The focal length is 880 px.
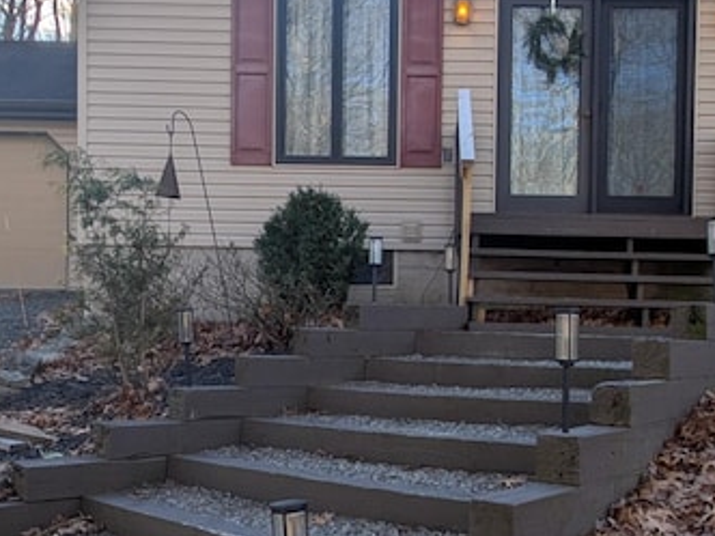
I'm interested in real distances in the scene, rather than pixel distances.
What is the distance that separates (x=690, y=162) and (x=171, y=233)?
4783 mm

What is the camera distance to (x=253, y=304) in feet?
22.5

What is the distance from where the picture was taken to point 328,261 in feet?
22.3

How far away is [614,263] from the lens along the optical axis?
7288 millimetres

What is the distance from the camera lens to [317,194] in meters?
7.00

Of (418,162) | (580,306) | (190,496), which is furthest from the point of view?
(418,162)

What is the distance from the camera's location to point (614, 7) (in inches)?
321

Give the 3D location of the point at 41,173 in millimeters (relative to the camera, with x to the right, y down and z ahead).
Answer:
(-4030, -1190, 12283)

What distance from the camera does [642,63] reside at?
26.7 feet

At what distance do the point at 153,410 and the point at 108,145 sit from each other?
12.1ft

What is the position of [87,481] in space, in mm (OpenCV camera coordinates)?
(-1371, 1122, 4721)

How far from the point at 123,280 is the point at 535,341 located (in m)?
2.79

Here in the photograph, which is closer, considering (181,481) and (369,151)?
(181,481)

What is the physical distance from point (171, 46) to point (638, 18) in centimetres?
432

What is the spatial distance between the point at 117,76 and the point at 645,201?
196 inches

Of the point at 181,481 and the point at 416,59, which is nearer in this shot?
the point at 181,481

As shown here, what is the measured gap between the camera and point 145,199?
7.58 m

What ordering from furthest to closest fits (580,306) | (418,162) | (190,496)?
(418,162), (580,306), (190,496)

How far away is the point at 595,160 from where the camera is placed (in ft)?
26.6

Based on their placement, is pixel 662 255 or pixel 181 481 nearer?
pixel 181 481

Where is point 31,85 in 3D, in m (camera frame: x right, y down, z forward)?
(-4.34, -2.44, 12.89)

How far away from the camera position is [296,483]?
4.10m

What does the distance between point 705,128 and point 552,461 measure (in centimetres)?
560
